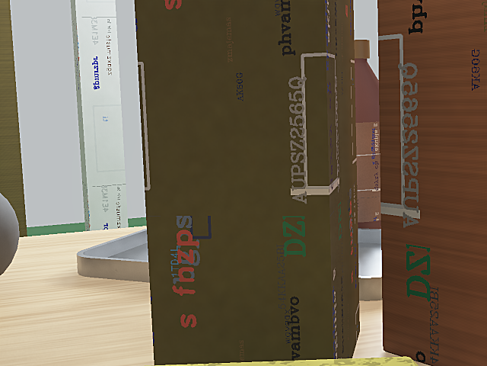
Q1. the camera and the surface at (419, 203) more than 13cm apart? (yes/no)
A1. yes

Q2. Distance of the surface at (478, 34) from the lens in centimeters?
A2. 26.8cm

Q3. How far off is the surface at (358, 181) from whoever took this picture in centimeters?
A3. 53.5cm

